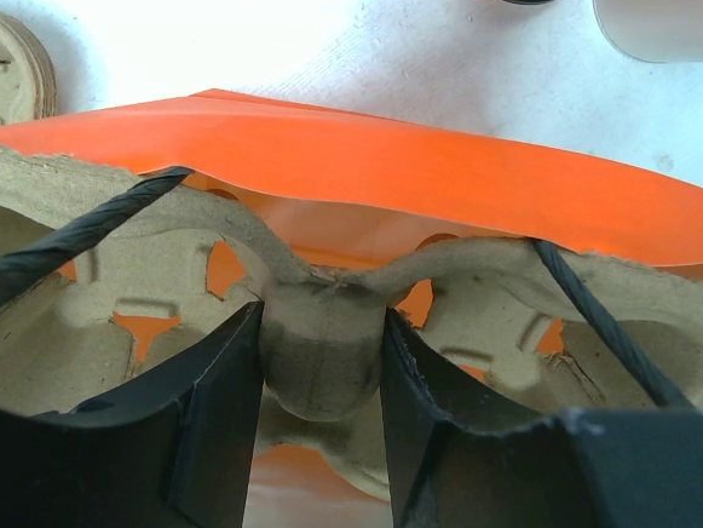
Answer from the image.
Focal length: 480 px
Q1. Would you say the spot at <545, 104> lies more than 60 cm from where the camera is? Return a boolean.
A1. false

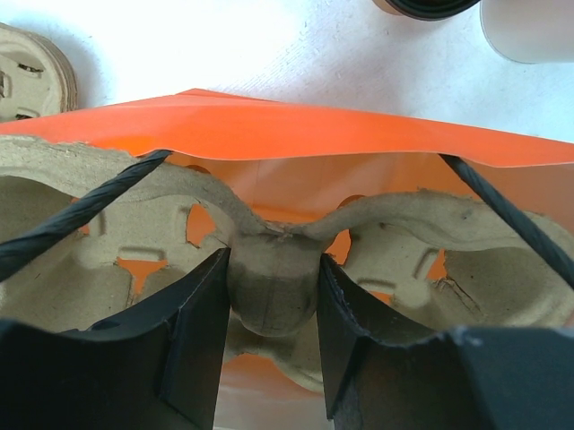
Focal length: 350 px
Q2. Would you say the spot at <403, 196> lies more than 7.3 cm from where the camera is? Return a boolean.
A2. true

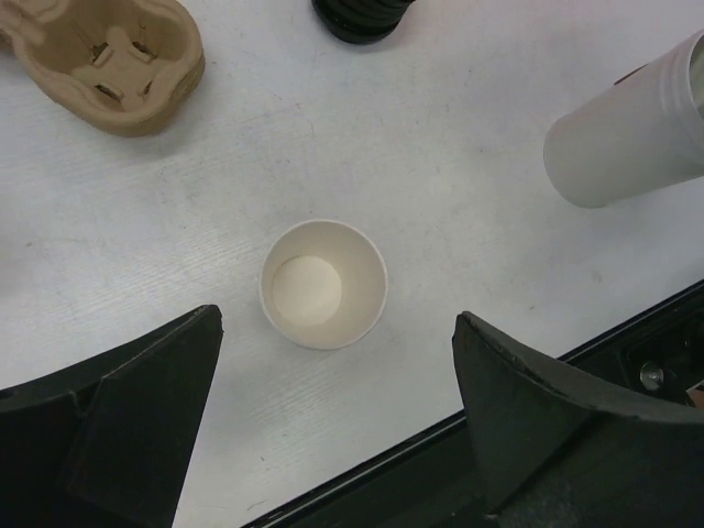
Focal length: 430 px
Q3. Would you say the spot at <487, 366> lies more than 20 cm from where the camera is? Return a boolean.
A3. false

